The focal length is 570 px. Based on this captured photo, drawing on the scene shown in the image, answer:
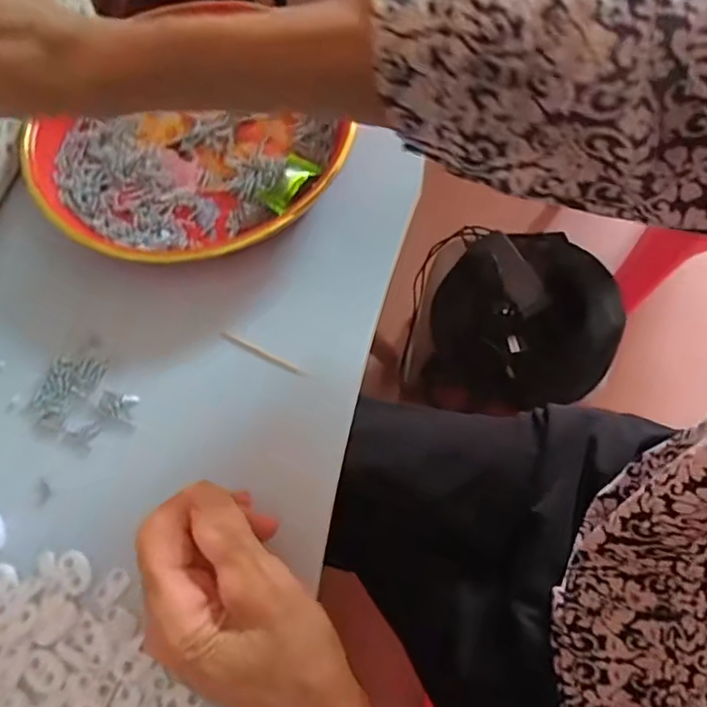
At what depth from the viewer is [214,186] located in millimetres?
391

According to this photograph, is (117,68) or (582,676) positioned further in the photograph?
(582,676)

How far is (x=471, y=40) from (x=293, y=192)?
0.552ft

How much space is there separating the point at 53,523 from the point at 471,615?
29.4 cm

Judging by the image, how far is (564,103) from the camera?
241 mm

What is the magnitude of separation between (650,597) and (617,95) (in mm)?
267

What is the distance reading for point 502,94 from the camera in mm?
244

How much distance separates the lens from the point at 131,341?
13.69 inches

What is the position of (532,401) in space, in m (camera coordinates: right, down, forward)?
(0.233, 0.063, 0.746)

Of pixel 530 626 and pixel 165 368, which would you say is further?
pixel 530 626

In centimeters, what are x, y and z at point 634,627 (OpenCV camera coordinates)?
(16.3, 15.9, 33.3)

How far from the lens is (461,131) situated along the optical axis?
10.11 inches

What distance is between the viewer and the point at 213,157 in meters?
0.399

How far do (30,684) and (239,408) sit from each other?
16.5cm

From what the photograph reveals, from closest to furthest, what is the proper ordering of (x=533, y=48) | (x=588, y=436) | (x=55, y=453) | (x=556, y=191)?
(x=533, y=48) → (x=556, y=191) → (x=55, y=453) → (x=588, y=436)

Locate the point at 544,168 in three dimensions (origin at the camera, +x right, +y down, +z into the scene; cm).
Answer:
(9.0, -8.7, 26.8)

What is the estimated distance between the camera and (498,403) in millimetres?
759

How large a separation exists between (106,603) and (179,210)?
240 mm

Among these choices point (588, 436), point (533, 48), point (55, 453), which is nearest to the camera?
point (533, 48)

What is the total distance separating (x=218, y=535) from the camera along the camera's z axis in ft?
0.763

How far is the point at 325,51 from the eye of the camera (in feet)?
0.788

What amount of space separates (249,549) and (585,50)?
24.1 centimetres

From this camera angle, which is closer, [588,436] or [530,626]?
[530,626]
